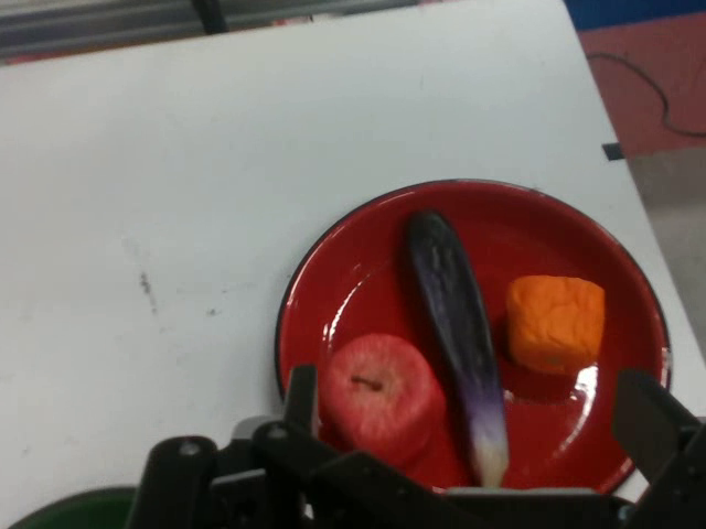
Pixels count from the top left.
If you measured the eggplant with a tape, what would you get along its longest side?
18.6 centimetres
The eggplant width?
3.0 centimetres
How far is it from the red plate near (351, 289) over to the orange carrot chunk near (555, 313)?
14.6 centimetres
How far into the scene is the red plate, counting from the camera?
47.8 centimetres
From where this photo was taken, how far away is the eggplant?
44.4 centimetres
